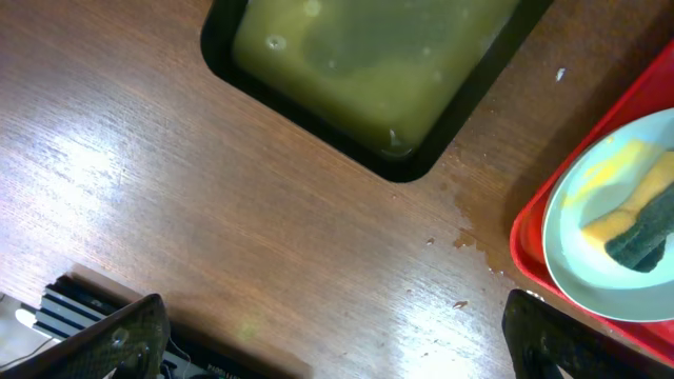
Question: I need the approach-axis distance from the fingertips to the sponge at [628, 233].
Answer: 169mm.

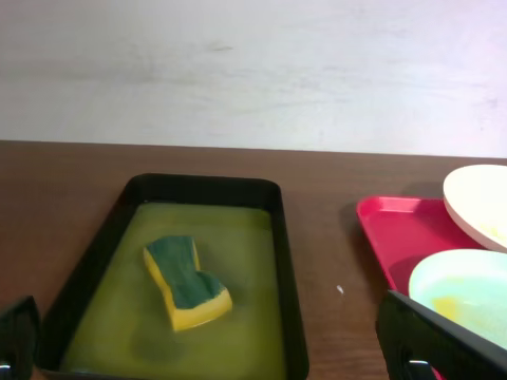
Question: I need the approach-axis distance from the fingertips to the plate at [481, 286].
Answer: 184mm.

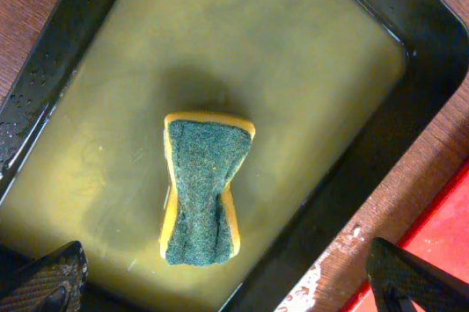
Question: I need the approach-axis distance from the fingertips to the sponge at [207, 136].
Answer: 79mm.

